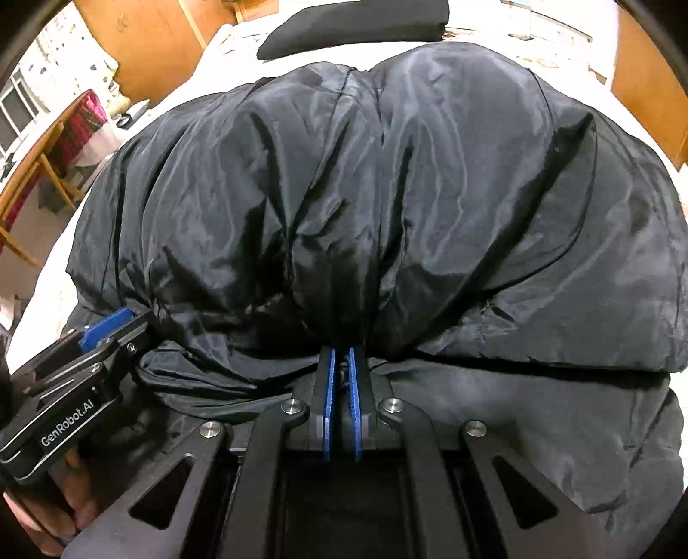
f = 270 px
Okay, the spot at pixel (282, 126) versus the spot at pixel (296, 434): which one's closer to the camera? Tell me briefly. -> The spot at pixel (296, 434).
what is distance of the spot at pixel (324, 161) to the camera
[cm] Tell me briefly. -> Roughly 9.5 centimeters.
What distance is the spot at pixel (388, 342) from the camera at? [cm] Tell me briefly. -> Maybe 10.6 centimeters.
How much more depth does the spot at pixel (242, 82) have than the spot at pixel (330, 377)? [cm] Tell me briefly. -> 36.0 centimeters behind.
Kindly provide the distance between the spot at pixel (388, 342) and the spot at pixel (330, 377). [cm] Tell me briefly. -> Close to 3.1 centimeters.
